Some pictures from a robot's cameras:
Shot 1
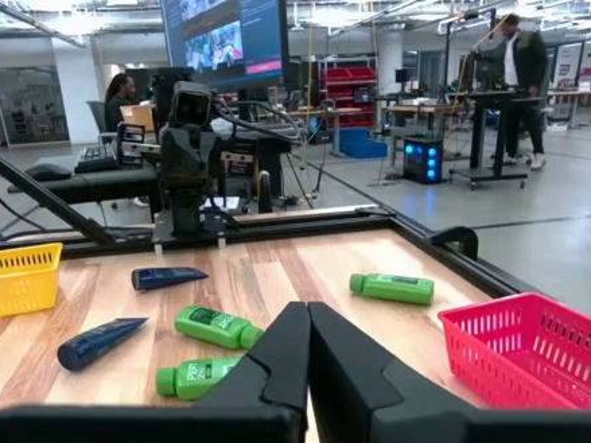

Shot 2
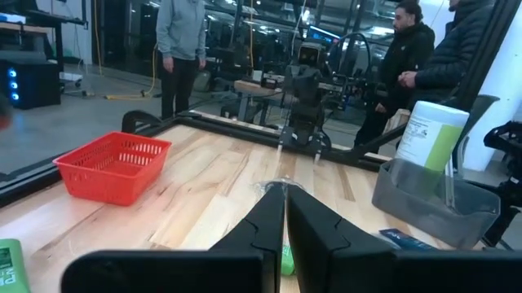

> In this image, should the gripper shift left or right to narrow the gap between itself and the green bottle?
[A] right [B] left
[B] left
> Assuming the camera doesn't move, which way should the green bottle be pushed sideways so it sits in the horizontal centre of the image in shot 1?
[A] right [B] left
[A] right
